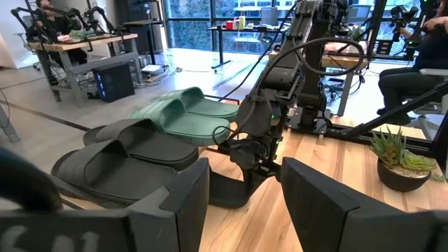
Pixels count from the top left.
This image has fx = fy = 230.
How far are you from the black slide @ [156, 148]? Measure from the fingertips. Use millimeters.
343
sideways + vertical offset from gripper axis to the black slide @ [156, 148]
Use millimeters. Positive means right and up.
[-140, -124]
